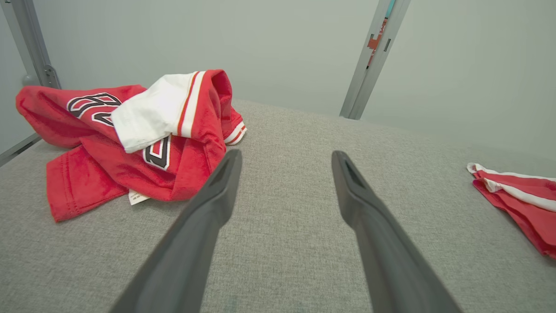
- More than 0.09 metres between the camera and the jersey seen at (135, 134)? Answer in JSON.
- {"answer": true}
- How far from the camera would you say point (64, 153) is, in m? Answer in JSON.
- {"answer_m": 0.230}
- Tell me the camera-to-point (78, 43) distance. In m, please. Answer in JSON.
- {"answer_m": 0.657}
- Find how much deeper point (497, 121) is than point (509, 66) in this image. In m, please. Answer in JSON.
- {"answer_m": 0.105}
